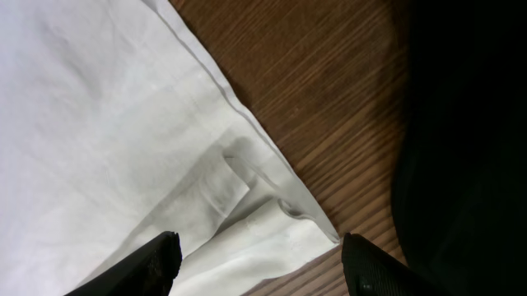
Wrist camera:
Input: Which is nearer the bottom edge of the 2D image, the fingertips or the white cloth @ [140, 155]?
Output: the fingertips
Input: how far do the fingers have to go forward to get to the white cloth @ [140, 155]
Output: 10 cm
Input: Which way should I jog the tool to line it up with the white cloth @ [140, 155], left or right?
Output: left
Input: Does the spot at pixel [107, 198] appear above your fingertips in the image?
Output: yes
